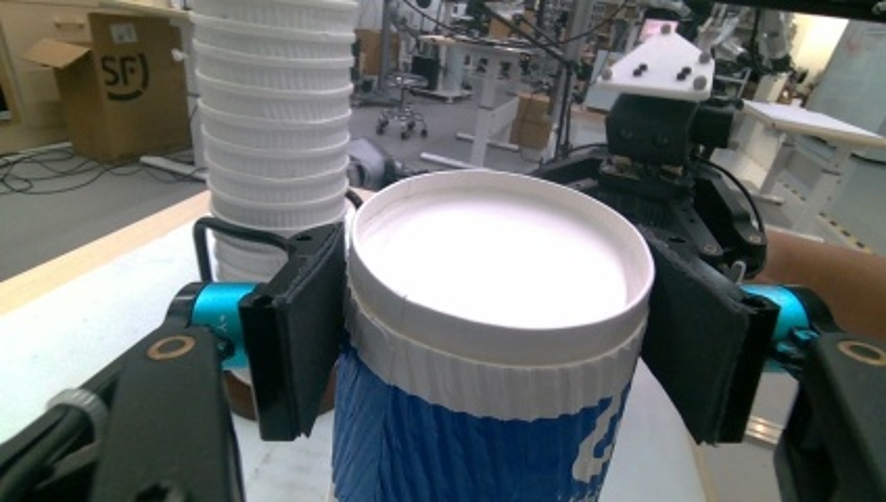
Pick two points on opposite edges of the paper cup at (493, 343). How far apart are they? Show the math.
Real size ≈ 5.2 cm
Edges: (350, 329), (635, 357)
Size in pixels = √((635 − 350)² + (357 − 329)²) = 286 px
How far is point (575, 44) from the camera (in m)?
1.72
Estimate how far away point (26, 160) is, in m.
2.05
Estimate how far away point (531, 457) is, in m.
0.08
